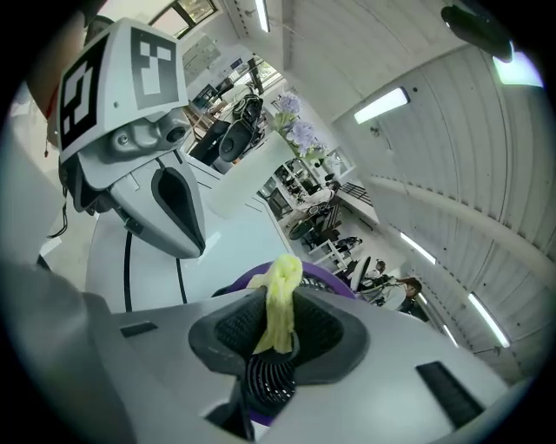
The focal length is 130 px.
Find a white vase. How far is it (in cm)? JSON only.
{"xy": [248, 176], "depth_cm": 28.2}
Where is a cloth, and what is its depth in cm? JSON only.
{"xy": [282, 277], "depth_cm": 9.9}
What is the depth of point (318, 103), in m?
2.55
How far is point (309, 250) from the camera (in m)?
4.10
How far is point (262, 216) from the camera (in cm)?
57.1
